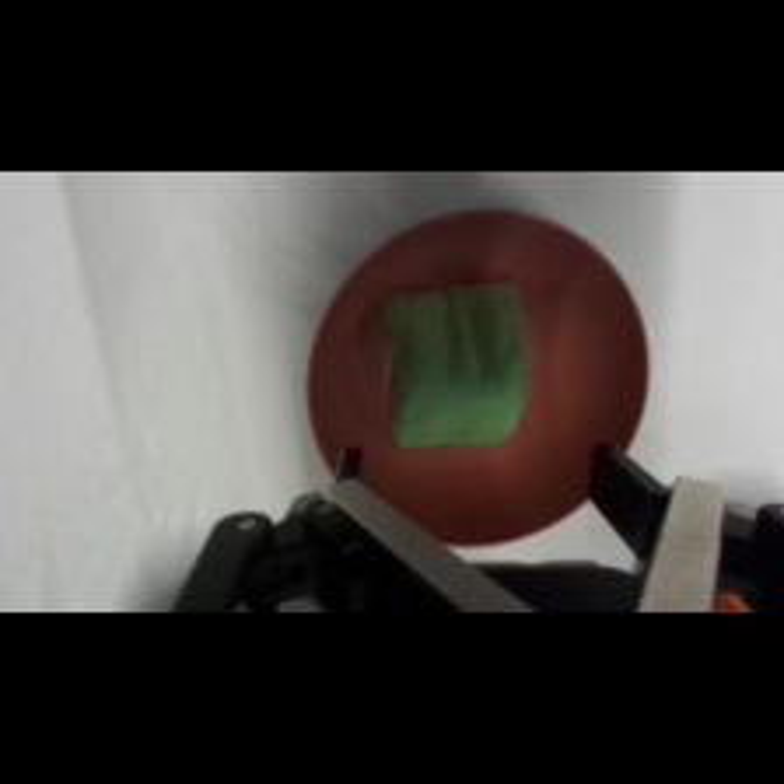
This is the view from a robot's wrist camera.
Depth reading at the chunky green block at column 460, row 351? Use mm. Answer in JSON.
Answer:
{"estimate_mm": 249}
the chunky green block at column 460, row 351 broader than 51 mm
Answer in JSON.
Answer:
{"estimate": true}
